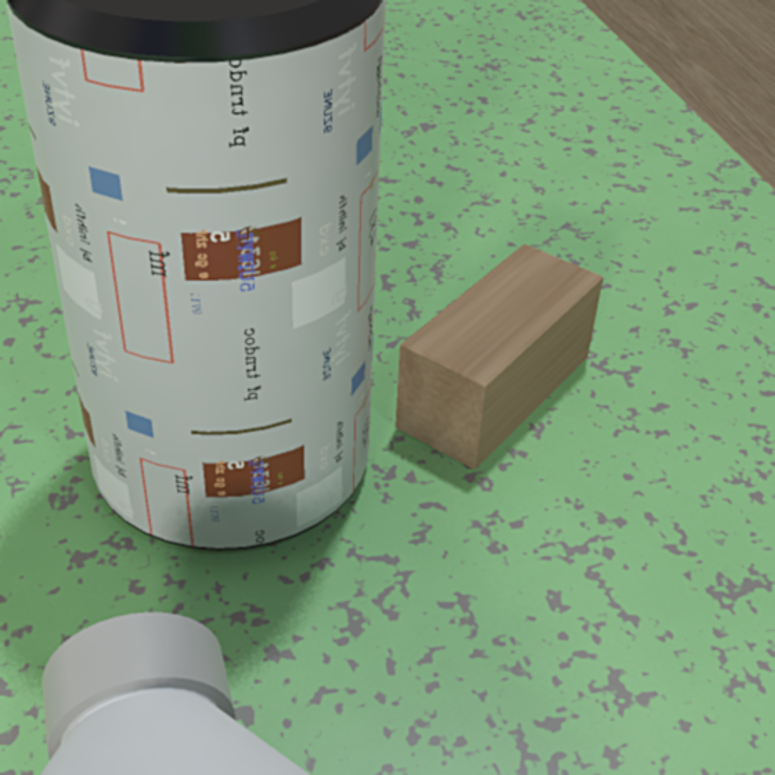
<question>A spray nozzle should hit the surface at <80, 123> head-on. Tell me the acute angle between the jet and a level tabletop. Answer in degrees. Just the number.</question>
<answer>0</answer>
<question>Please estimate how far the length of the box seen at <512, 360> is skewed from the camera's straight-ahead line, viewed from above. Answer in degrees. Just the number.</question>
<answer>35</answer>
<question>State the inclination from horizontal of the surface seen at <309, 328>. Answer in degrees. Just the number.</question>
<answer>90</answer>
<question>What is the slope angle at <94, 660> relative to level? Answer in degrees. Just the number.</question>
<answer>21</answer>
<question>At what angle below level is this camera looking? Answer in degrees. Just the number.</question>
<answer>40</answer>
